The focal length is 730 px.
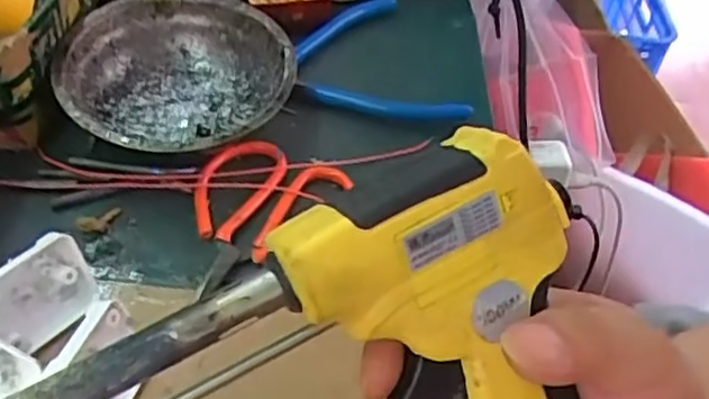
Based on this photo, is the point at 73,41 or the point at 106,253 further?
the point at 73,41

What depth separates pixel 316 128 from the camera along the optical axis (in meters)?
0.445

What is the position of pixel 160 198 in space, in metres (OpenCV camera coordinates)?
(-0.102, -0.001, 0.382)

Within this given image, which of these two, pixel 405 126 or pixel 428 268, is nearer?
pixel 428 268

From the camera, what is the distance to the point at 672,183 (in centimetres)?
94.5

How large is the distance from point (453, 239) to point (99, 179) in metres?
0.233

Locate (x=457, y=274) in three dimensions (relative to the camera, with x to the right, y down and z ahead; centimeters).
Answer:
(3.1, 2.3, 22.1)

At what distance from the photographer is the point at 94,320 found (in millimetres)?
290

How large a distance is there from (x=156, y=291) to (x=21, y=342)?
2.43 inches

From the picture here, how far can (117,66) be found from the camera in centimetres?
43.4

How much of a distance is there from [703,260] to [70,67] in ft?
1.887

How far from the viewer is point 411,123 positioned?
445 millimetres

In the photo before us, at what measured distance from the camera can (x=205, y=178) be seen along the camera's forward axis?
0.385 m

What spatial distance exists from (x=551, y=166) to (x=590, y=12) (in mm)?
725

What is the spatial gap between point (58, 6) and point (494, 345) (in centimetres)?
29.8

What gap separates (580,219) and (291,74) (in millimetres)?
228

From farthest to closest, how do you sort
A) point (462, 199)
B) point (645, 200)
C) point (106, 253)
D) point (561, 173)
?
point (645, 200), point (561, 173), point (106, 253), point (462, 199)

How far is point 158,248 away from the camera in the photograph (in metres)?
0.363

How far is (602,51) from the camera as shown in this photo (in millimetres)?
999

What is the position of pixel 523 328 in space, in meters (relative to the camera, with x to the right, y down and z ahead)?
(0.050, 0.038, 0.220)

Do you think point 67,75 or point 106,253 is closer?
point 106,253

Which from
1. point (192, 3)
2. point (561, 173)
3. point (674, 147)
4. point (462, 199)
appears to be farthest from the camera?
point (674, 147)

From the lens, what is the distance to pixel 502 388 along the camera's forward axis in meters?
0.237
